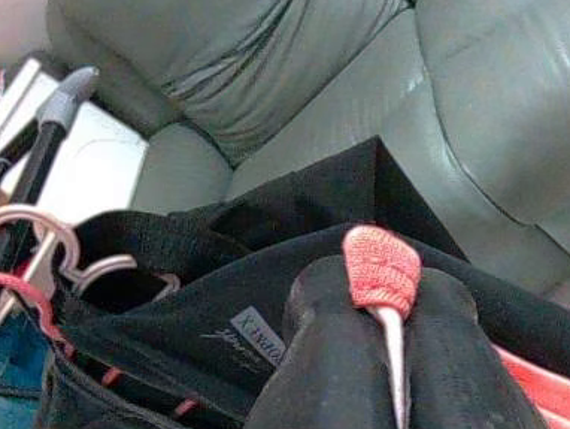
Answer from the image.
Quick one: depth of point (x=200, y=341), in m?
0.413m.

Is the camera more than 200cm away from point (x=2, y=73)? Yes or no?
No.

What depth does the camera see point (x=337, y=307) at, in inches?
2.9in.

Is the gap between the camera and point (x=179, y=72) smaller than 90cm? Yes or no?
No.

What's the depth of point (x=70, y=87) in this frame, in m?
0.541m.

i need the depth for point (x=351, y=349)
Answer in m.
0.067m.

